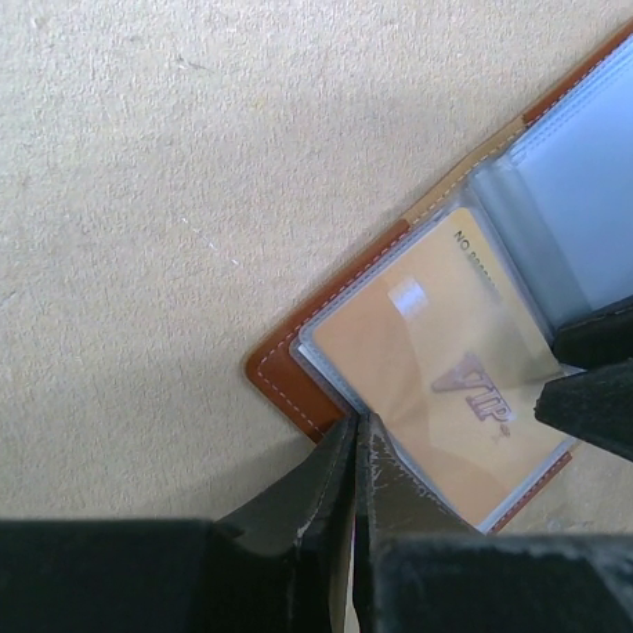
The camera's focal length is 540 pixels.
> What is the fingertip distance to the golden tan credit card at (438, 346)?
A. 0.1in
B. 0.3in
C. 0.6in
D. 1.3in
D
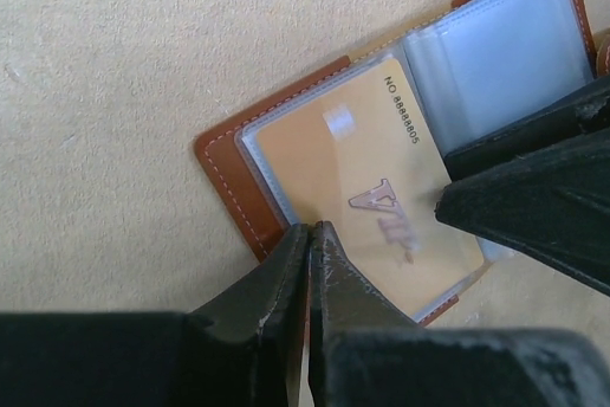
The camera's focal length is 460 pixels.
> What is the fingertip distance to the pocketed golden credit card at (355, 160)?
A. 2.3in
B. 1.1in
B
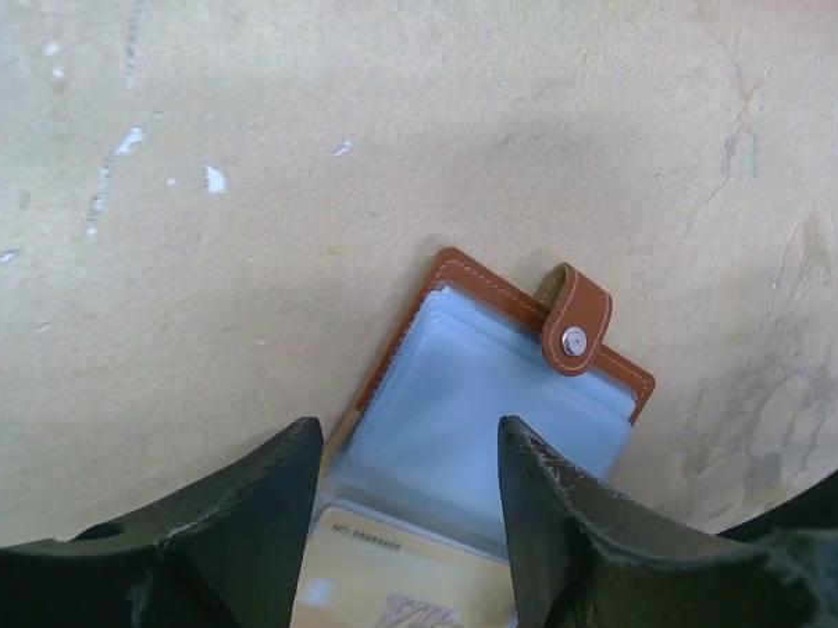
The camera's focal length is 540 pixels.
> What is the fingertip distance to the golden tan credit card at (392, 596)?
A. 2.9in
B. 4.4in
A
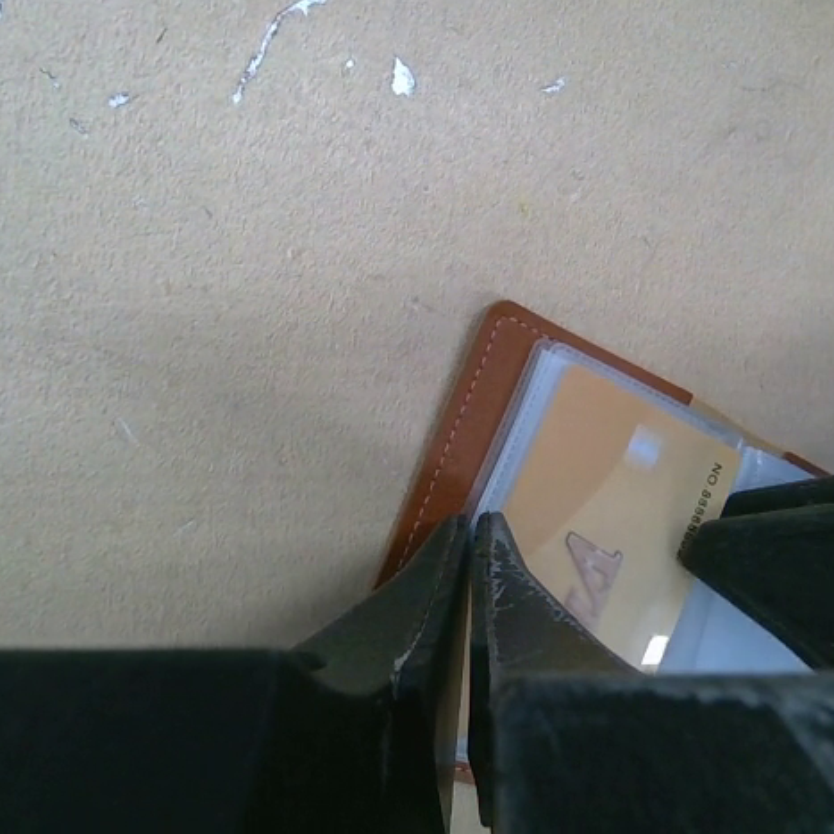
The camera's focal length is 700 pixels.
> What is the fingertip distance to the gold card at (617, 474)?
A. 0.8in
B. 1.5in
B
